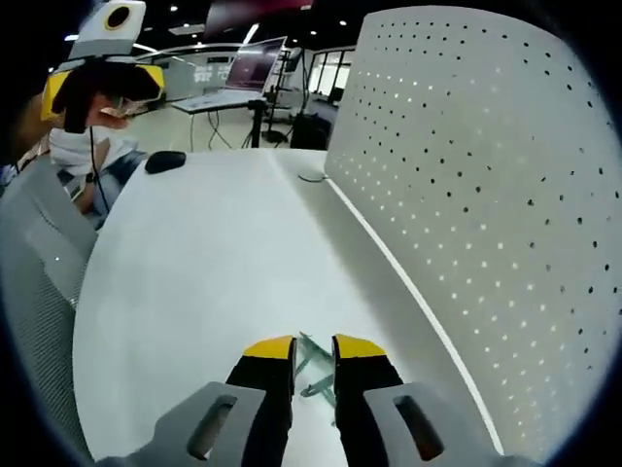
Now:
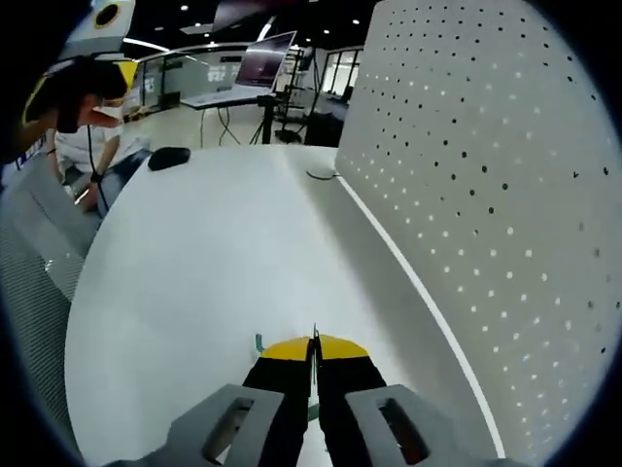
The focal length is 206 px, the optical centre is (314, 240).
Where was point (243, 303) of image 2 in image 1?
[248, 298]
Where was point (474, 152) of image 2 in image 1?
[454, 158]
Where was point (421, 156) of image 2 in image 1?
[405, 161]
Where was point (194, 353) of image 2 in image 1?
[206, 347]
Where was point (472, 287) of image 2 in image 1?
[454, 278]
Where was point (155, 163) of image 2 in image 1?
[151, 167]
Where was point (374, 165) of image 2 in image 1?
[362, 169]
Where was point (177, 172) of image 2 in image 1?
[174, 176]
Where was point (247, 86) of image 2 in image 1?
[237, 89]
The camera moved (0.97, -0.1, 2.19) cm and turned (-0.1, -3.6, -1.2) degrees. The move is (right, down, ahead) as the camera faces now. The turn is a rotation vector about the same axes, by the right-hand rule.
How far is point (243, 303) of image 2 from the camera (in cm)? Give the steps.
Match in image 1: (248, 298)
Lens distortion: small
With the camera's turn undone = (248, 298) rotated by (0.1, 3.6, 1.2) degrees = (261, 295)
Disparity in x = 261 - 243 = 18 px
Pixels from centre = 261 - 314 = -53 px
Depth = (focal length × move right - pixels from centre × move ahead) / disparity = (206 × 0.97 - (-53) × 2.19) / 18 = (199.82 - (-116.07)) / 18 = 315.89 / 18 = 17.5 cm
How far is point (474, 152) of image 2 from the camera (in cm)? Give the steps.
Match in image 1: (454, 158)
Lens distortion: too large to triangulate
Estimated depth ≈ 12.9 cm
